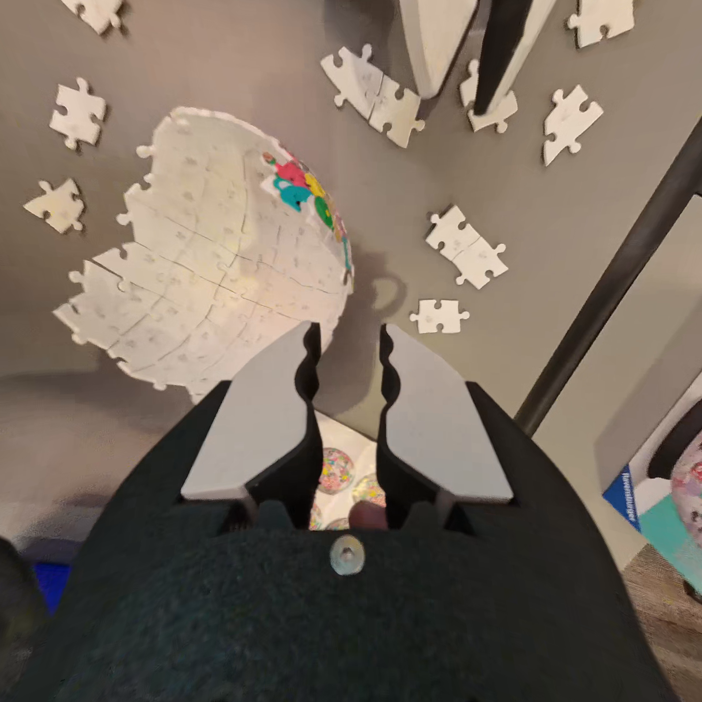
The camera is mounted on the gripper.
Which one is deeper in the image, the spot at (29, 451) or the spot at (121, 235)?
A. the spot at (121, 235) B. the spot at (29, 451)
B
Do you think the spot at (512, 109) or the spot at (313, 541) is closer to the camera?
A. the spot at (313, 541) B. the spot at (512, 109)
A
Say how far the spot at (119, 38) is from the spot at (171, 676).
A. 19.5 cm B. 29.1 cm
B
Is it the spot at (171, 676) or the spot at (119, 38) that's closer to the camera?
A. the spot at (119, 38) B. the spot at (171, 676)
B
depth from camera for the spot at (374, 152)
A. 4.8 cm B. 2.4 cm C. 19.0 cm D. 9.6 cm
C
The spot at (121, 235) is how far from the spot at (374, 152)?
A. 28.9 cm B. 18.5 cm C. 45.2 cm D. 70.7 cm
B
Q: distance between the spot at (313, 541) and the spot at (512, 109)?
A. 15.0 cm B. 65.8 cm C. 24.5 cm D. 40.2 cm
C
